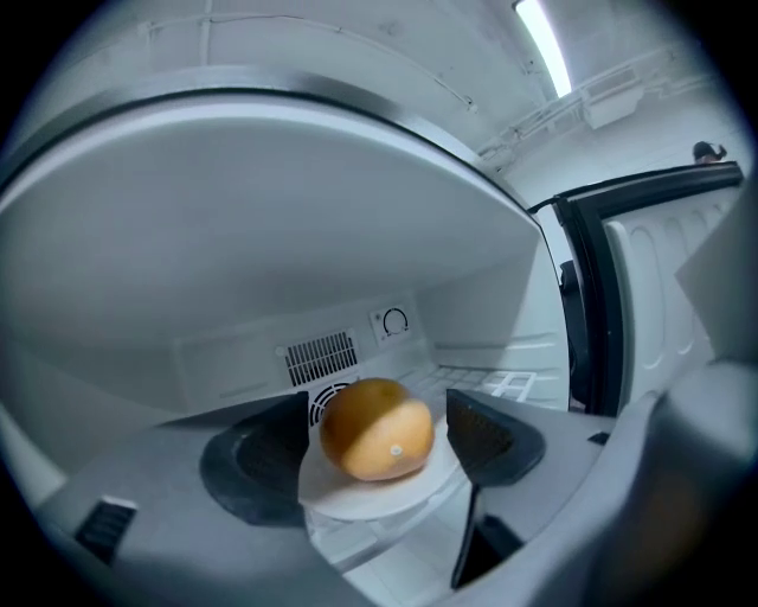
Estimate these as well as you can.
### longest dimension the vent grille at [322, 357]
(Unit: m)
0.088 metres.

### Do you know how wide the vent grille at [322, 357] is (m)?
0.049 metres.

### i need the depth for the vent grille at [322, 357]
(Unit: m)
0.218 metres.

